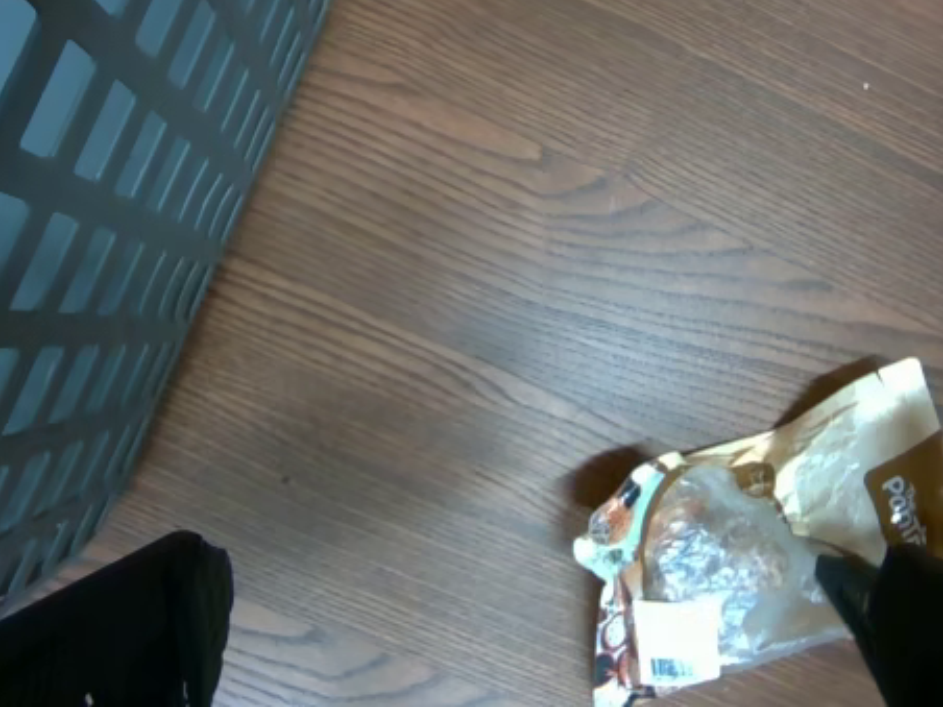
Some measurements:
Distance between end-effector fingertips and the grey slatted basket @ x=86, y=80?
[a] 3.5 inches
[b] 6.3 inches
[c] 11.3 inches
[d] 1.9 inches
b
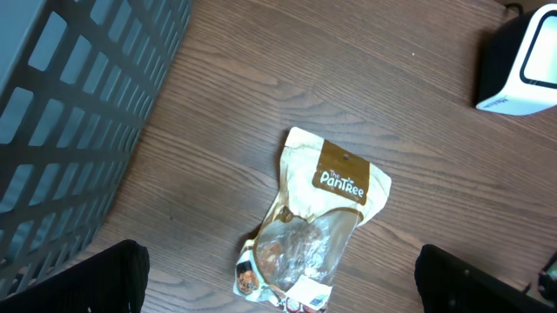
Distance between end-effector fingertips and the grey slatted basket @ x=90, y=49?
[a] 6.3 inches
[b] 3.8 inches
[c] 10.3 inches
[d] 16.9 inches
a
